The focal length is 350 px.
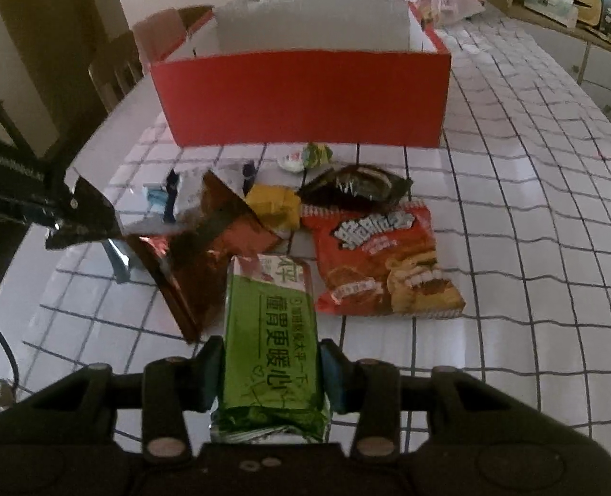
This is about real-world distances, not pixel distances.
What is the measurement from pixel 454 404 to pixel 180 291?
18.3cm

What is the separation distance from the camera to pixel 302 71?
0.921 ft

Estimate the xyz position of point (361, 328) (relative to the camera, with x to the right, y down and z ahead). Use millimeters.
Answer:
(37, 52, 226)

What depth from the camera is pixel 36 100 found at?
5.170ft

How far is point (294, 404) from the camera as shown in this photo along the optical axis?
110 mm

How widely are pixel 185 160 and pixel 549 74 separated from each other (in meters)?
0.63

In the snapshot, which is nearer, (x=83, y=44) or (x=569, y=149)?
(x=569, y=149)

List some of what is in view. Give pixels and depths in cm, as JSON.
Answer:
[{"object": "red snack bag", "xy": [380, 267], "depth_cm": 21.5}, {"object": "green packet", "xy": [271, 343], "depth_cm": 12.8}, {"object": "yellow pack", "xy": [275, 205], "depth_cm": 26.9}, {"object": "copper foil bag", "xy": [204, 248], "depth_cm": 22.1}, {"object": "dark wrapper", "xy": [357, 186], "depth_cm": 25.7}, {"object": "red cardboard box", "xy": [304, 96], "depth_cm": 30.3}]

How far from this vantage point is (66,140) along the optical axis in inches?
76.18

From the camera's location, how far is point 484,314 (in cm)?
22.3

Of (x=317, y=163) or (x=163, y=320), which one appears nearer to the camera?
(x=163, y=320)

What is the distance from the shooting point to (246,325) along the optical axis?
0.433 feet

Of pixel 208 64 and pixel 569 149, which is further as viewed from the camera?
pixel 569 149

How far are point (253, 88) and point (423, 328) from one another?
246mm

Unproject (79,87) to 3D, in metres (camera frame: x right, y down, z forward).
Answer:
(-1.589, -1.185, 1.991)

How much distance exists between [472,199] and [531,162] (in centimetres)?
10.2

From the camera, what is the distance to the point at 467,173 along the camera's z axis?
1.025 feet

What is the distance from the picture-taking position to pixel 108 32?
6.700ft
